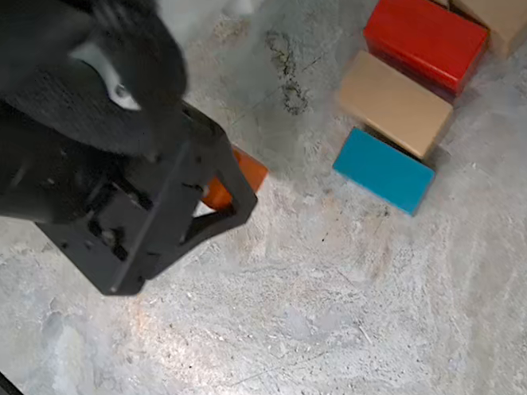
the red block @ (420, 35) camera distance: 29.1 centimetres
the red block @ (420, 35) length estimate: 6.1 centimetres
